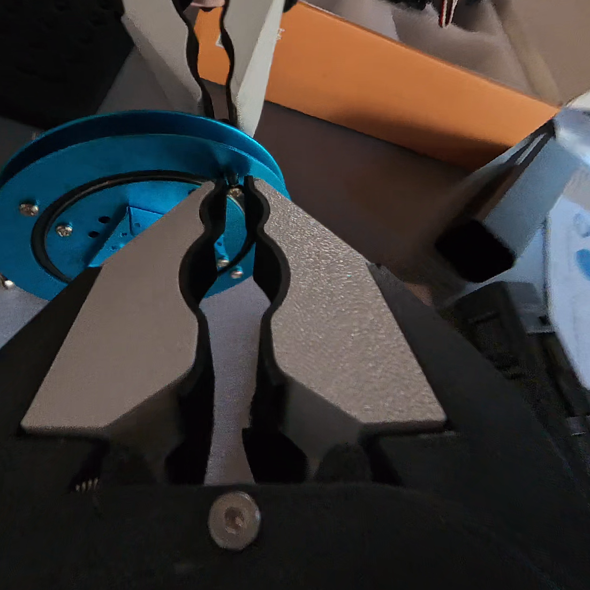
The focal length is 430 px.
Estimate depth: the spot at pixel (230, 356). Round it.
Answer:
~24 centimetres
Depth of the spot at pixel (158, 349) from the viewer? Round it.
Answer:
~8 centimetres
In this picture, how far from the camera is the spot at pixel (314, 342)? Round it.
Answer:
~8 centimetres
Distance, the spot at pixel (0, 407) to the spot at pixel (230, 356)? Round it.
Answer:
~17 centimetres
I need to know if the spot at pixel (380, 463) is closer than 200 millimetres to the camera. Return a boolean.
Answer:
true
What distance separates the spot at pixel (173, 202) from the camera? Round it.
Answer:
~15 centimetres
